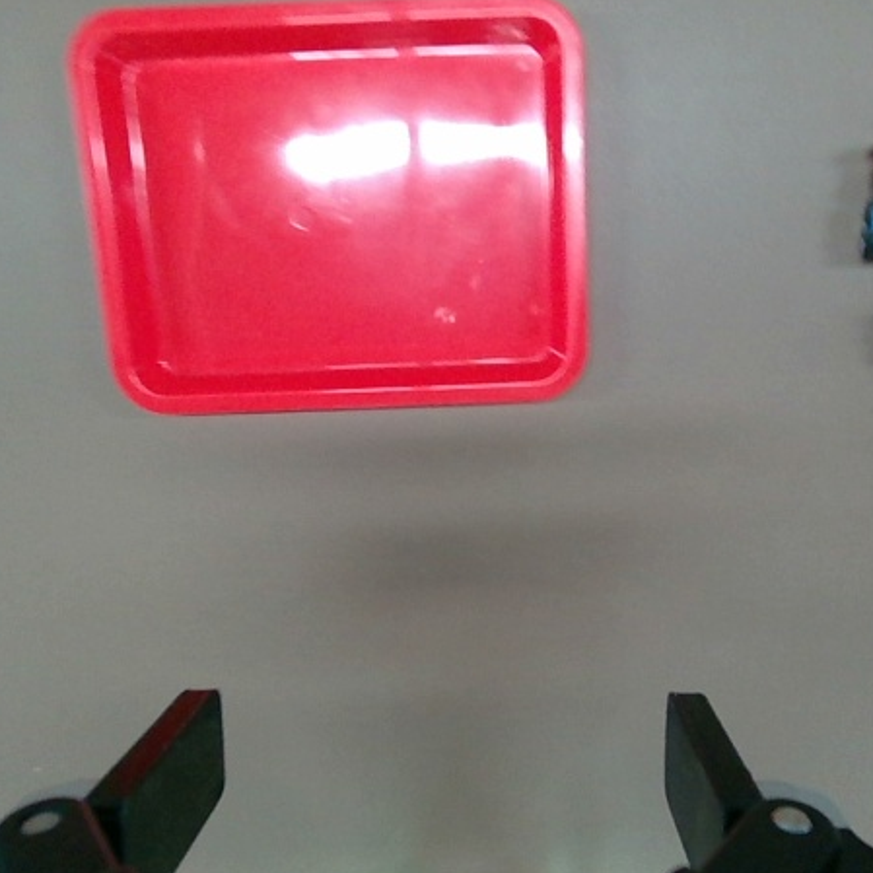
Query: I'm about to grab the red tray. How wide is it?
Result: approximately 33.2 centimeters
